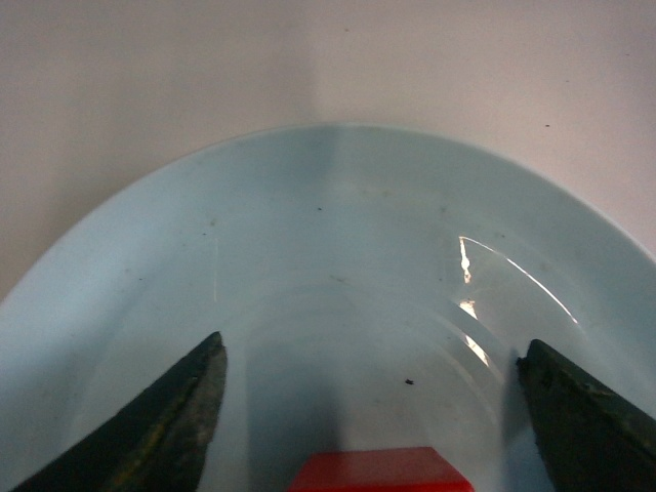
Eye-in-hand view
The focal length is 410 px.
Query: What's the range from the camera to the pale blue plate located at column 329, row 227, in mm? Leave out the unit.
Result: 117
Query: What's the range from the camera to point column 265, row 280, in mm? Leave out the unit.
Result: 114
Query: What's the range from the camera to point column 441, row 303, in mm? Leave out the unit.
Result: 109
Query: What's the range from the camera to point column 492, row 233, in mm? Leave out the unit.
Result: 110
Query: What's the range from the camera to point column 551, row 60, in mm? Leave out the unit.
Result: 137
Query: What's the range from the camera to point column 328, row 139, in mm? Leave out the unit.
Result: 114
